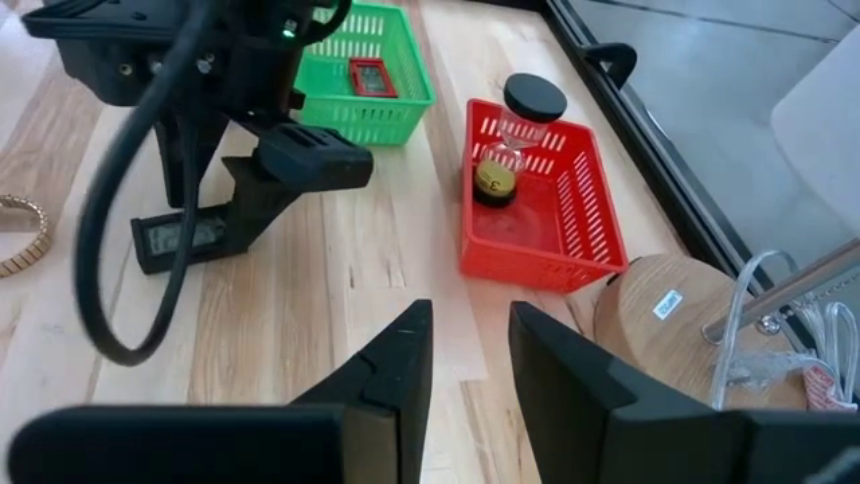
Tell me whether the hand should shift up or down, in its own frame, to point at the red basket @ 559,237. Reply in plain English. In the gripper's own frame, pointing straight at the red basket @ 559,237 requires the gripper to move down.
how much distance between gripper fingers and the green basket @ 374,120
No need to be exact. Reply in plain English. The gap from the gripper tips to the green basket @ 374,120 is around 28 centimeters.
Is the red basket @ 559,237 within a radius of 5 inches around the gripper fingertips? No
